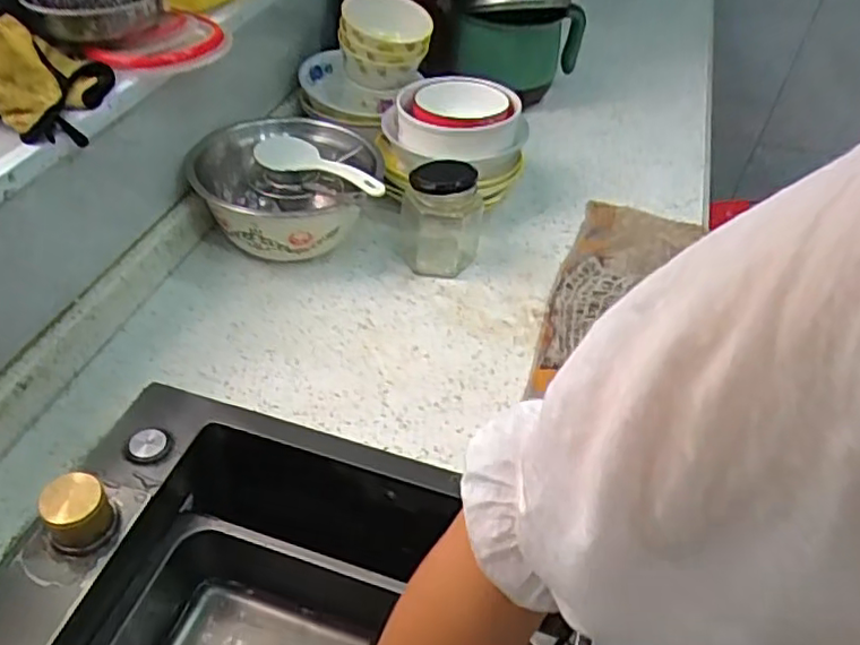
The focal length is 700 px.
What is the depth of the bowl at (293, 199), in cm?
79.5
